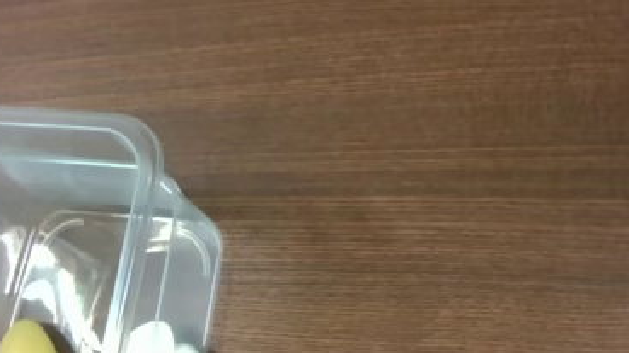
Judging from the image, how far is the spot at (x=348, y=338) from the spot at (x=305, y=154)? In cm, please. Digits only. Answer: 9.5
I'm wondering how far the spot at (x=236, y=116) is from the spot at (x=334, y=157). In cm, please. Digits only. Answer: 6.1
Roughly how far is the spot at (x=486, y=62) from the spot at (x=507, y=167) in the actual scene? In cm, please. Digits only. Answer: 5.8
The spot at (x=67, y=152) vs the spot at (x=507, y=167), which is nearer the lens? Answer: spot at (x=67, y=152)
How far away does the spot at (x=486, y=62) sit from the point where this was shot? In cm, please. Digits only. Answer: 28.5
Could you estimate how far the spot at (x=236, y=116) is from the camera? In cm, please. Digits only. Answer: 30.3
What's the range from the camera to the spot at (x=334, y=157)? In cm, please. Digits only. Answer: 28.3
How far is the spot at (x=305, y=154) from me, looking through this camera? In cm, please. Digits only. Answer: 28.7
